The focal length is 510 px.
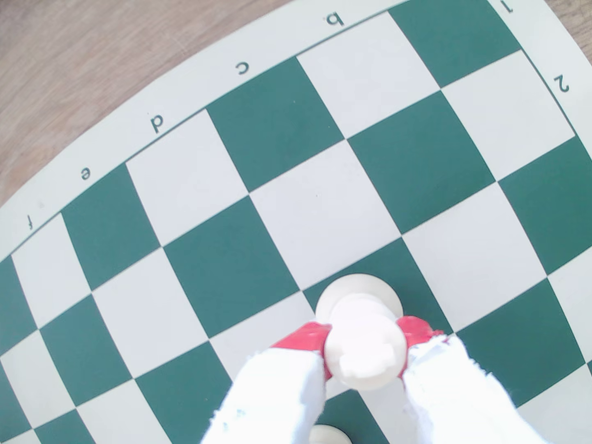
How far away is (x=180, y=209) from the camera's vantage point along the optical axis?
6.94 inches

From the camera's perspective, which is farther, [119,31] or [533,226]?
[119,31]

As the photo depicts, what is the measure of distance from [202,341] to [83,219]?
0.068 m

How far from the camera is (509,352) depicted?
154 millimetres

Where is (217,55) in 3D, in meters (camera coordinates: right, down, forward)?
(-0.031, -0.063, 0.180)

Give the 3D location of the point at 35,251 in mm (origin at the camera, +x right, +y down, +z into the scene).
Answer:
(-113, 12, 187)

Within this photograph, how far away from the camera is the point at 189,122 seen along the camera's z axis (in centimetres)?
17.9

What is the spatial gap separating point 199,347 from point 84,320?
52 millimetres

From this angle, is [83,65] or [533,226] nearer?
[533,226]

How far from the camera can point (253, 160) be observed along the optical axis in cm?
17.3

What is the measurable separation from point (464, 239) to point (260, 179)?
71 millimetres

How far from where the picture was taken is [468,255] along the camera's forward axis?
159mm

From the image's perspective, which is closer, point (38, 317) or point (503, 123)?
point (503, 123)

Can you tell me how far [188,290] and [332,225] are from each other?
5.5 centimetres

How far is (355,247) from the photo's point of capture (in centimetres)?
16.5

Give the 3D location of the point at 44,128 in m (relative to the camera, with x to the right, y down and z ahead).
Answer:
(-0.114, -0.042, 0.193)

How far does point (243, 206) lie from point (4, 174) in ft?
0.411

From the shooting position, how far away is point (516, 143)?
0.159m

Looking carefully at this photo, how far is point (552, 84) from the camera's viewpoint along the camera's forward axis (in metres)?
0.158

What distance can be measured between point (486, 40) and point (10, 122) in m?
0.212

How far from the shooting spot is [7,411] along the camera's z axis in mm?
186
